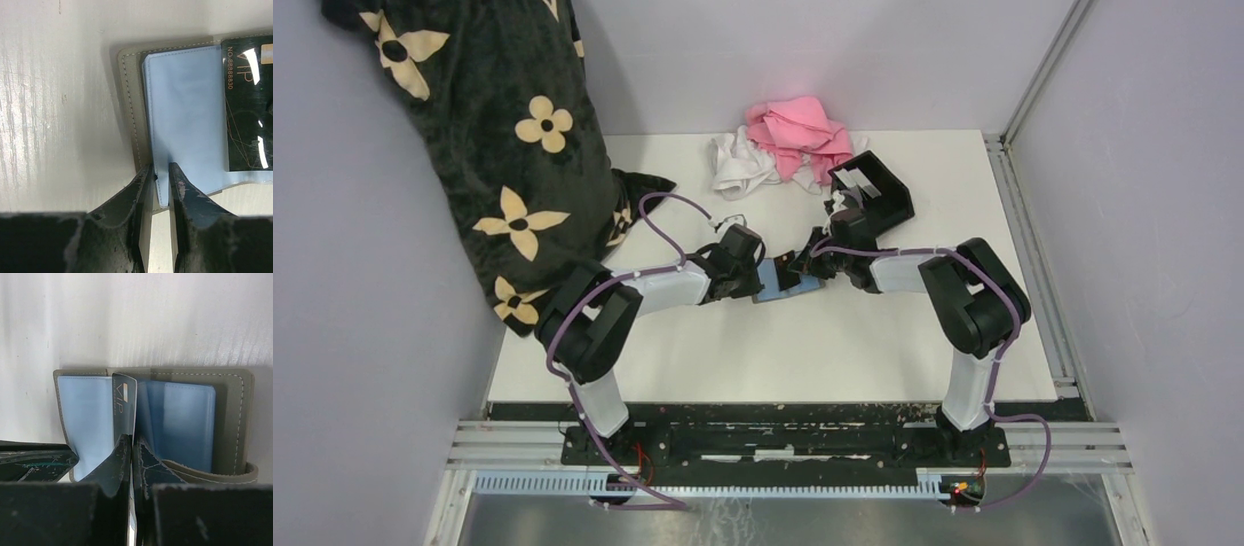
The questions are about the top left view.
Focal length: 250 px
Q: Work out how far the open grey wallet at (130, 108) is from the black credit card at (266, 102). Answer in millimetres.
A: I get 83mm.
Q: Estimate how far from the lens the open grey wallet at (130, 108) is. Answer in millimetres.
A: Roughly 140mm from the viewpoint.
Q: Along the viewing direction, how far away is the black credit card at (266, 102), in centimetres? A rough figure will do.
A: Somewhere near 14cm.
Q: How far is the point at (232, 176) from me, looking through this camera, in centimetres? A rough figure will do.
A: About 17cm.
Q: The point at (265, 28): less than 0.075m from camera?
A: No
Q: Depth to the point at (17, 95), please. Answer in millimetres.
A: It's about 127mm away.
